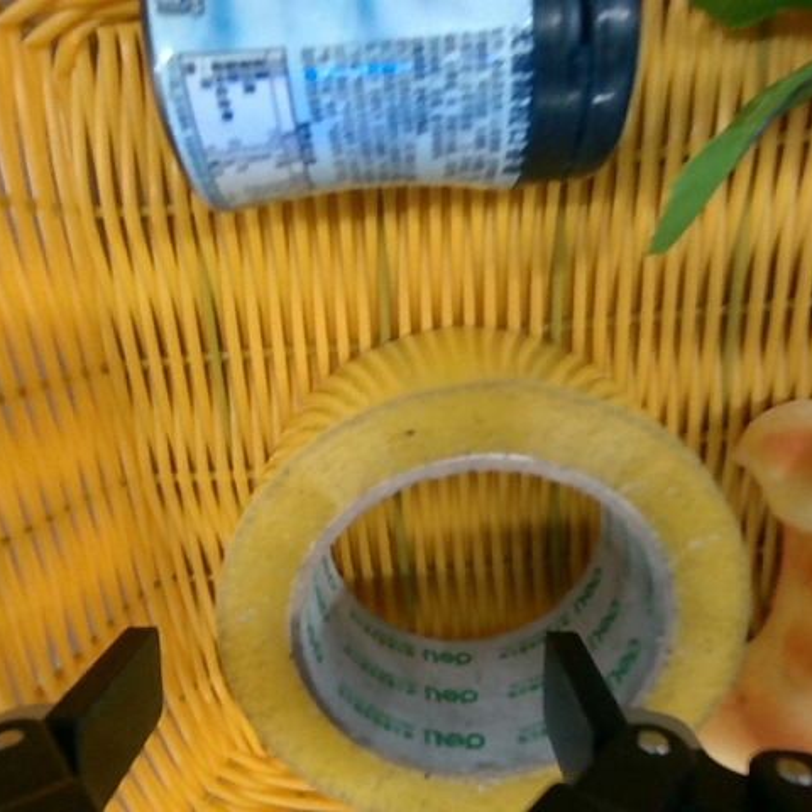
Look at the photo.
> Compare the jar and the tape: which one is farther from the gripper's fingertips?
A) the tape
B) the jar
B)
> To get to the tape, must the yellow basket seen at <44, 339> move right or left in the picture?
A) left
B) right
B)
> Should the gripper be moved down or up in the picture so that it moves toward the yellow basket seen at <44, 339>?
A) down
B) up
B)
